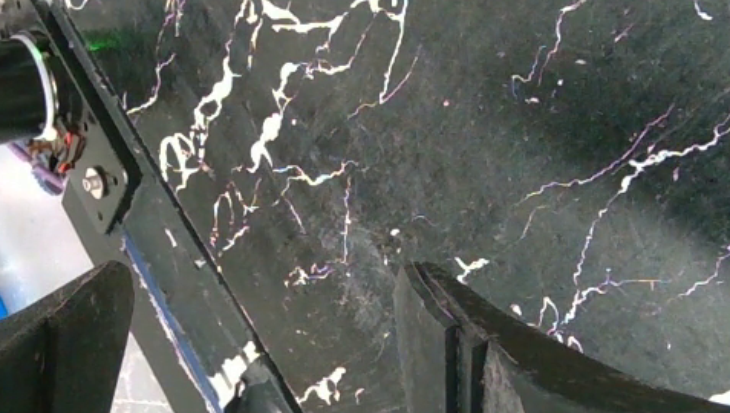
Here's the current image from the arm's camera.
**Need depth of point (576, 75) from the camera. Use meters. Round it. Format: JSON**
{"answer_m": 0.18}

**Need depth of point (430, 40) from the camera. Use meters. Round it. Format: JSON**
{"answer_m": 0.21}

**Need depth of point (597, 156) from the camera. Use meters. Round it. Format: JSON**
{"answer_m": 0.18}

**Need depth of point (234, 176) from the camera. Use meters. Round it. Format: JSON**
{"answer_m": 0.30}

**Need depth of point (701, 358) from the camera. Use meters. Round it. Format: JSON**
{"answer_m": 0.18}

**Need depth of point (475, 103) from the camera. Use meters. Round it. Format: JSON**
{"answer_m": 0.20}

